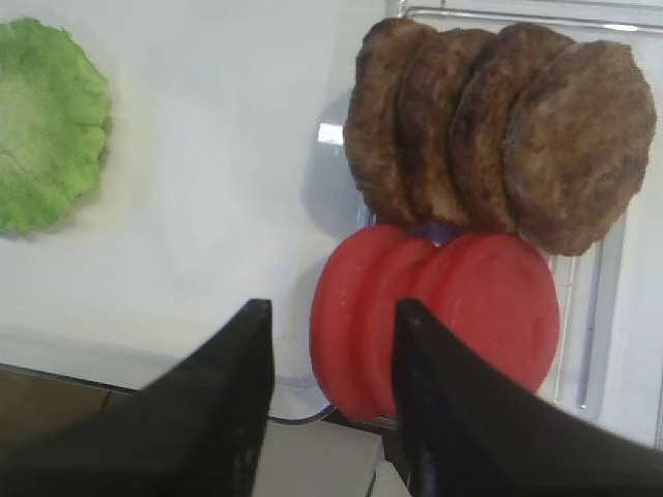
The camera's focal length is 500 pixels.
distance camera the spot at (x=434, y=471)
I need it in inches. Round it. 3
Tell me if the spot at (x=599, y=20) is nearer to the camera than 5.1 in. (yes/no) no
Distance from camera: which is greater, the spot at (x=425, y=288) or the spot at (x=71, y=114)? spot at (x=71, y=114)
